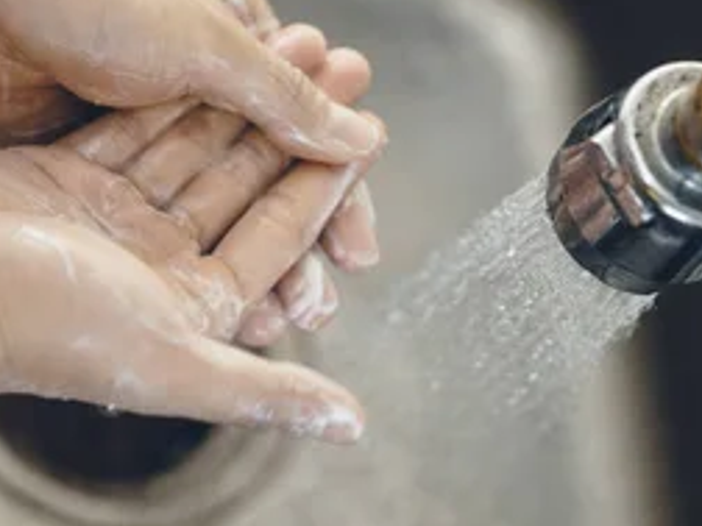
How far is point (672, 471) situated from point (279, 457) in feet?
0.65

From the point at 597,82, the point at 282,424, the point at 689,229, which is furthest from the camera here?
the point at 597,82

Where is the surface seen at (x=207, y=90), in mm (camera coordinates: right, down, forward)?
(-59, -71, 640)

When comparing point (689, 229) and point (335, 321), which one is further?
point (335, 321)

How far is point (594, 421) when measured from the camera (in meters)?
0.80

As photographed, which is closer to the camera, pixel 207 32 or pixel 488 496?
pixel 207 32

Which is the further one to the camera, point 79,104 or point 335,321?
point 335,321

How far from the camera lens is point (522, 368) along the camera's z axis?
0.78m

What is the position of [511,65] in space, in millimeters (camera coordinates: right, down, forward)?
(86, -107, 855)

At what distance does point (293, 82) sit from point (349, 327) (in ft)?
0.59

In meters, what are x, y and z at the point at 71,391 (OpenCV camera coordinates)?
(-0.10, 0.05, 0.55)

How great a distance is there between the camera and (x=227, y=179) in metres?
0.66

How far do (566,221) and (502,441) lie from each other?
293 mm

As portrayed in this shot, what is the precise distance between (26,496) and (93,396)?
0.18 metres

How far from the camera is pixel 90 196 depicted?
63 cm

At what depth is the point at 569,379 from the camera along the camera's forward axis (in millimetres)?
789

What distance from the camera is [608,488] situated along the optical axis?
791mm

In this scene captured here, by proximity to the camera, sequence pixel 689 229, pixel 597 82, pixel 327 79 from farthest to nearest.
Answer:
pixel 597 82
pixel 327 79
pixel 689 229

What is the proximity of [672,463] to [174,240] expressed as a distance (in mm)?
299

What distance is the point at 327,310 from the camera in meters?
0.69

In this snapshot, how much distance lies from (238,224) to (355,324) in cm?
15

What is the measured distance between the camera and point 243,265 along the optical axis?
644mm

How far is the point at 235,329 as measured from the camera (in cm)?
66
